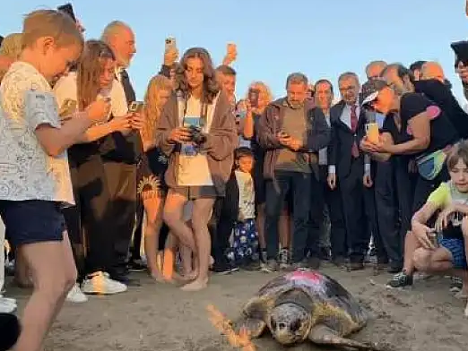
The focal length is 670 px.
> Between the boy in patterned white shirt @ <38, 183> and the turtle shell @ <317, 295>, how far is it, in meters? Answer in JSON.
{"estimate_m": 1.59}
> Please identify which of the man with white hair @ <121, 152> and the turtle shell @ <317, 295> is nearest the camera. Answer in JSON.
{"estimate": "turtle shell"}
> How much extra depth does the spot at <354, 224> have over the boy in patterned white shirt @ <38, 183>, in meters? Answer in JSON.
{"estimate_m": 3.62}
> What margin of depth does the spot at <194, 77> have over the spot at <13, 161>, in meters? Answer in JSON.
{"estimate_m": 2.16}
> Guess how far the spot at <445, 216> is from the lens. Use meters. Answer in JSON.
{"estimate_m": 4.15}
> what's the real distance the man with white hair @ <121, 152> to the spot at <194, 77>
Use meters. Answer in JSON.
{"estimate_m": 0.77}
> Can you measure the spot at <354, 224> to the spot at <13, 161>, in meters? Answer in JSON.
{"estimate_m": 3.90}
